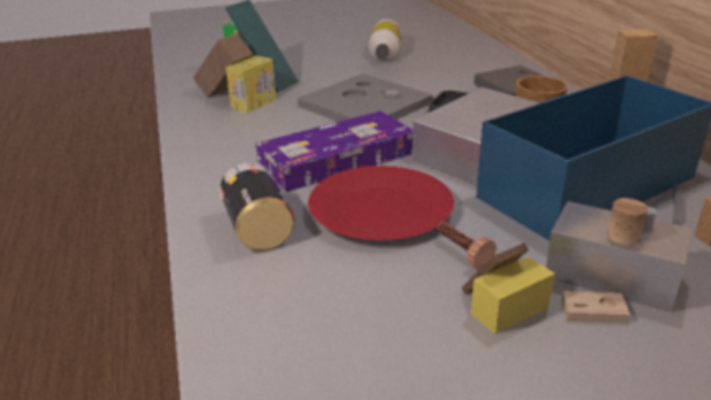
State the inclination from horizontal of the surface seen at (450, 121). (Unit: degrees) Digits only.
0
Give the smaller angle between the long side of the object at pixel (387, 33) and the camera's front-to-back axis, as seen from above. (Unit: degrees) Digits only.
7
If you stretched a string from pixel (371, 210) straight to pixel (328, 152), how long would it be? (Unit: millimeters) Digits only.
131
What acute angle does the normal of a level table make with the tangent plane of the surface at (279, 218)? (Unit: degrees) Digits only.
0
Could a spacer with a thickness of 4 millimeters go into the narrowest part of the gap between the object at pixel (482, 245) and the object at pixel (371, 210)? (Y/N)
Y
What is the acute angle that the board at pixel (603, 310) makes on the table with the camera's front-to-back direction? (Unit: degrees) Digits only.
84
